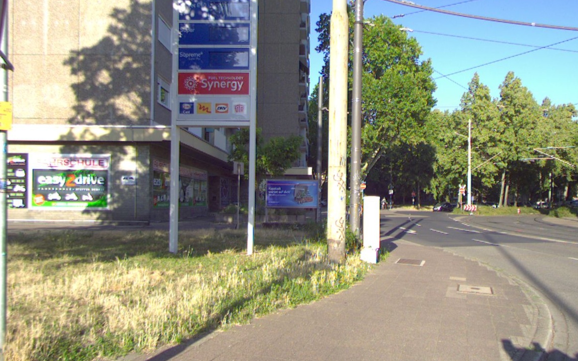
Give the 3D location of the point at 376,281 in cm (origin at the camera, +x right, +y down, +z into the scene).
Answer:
(145, 161, 812)

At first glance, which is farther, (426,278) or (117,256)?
(117,256)

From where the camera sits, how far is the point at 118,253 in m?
9.76

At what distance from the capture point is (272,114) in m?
47.3

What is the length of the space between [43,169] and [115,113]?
4.12 meters

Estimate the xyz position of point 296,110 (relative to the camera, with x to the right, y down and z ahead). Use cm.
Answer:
(77, -633, 4718)

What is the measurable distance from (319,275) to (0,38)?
17.6ft

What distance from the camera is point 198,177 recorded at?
3145 cm

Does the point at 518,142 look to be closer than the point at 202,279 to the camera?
No

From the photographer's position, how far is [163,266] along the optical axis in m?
8.12

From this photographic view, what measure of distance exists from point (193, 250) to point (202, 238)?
2115 millimetres

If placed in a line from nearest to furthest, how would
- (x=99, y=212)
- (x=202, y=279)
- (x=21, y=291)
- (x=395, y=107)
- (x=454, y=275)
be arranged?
(x=21, y=291), (x=202, y=279), (x=454, y=275), (x=99, y=212), (x=395, y=107)

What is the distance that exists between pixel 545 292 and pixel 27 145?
2177 cm

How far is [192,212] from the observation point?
29.9 metres

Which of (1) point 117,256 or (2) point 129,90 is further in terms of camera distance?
(2) point 129,90

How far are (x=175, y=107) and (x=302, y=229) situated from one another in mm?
7333

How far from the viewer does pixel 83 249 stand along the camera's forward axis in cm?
1026

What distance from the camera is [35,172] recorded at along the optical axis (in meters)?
22.7

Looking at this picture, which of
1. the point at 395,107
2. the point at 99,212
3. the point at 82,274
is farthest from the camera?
the point at 395,107

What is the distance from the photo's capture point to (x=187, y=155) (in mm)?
28756

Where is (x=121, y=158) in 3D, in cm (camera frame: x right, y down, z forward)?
(-740, -91, 2238)

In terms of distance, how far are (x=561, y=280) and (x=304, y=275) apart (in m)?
5.33

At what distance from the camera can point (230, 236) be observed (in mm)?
13367
